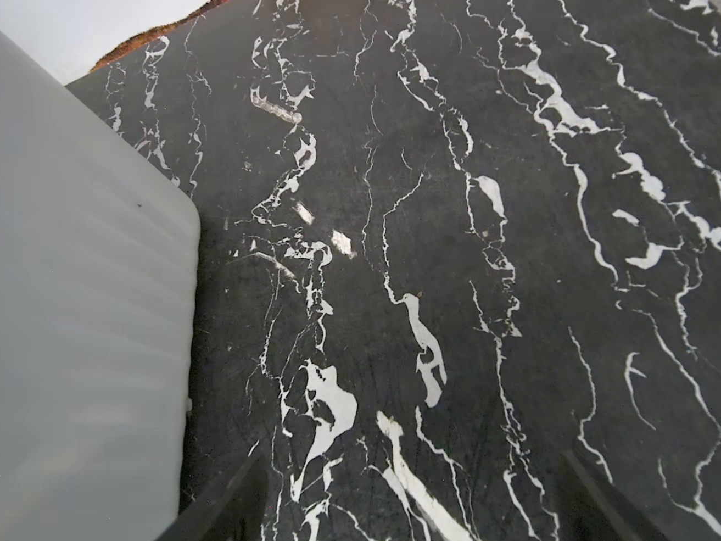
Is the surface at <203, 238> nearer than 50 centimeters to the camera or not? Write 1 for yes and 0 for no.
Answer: 1
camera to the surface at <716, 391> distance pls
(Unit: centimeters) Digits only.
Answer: 12.5
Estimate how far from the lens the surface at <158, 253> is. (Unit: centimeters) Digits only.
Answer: 21.2
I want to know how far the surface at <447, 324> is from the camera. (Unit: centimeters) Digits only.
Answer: 17.6
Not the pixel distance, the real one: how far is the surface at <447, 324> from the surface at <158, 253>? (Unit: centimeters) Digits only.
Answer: 15.6
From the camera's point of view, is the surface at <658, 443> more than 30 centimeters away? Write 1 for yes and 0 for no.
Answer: 0
